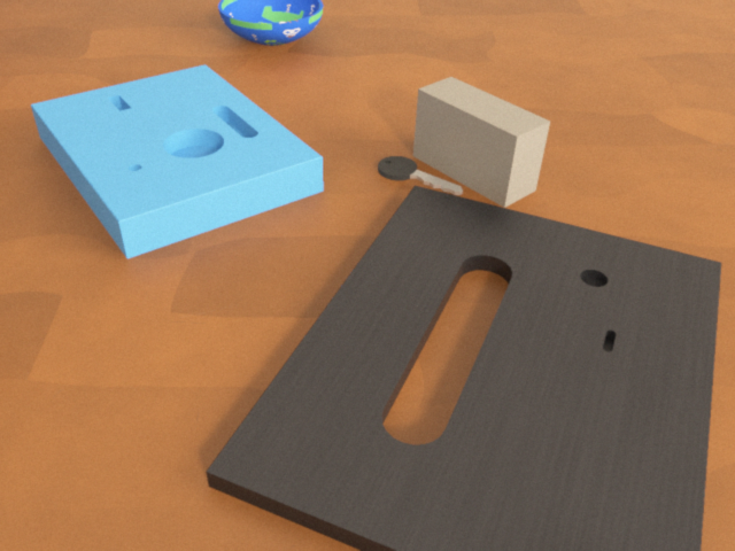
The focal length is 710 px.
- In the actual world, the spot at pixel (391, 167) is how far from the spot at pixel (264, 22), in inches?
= 10
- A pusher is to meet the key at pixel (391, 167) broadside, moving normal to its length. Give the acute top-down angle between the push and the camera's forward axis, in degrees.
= 27
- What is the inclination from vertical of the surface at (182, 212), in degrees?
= 0
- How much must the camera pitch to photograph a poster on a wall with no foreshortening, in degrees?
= 39
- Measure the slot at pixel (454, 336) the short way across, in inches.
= 1
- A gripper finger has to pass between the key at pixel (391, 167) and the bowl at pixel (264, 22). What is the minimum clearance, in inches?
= 7
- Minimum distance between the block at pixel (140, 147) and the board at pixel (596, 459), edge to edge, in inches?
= 2
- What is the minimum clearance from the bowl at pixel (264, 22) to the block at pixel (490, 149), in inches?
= 7
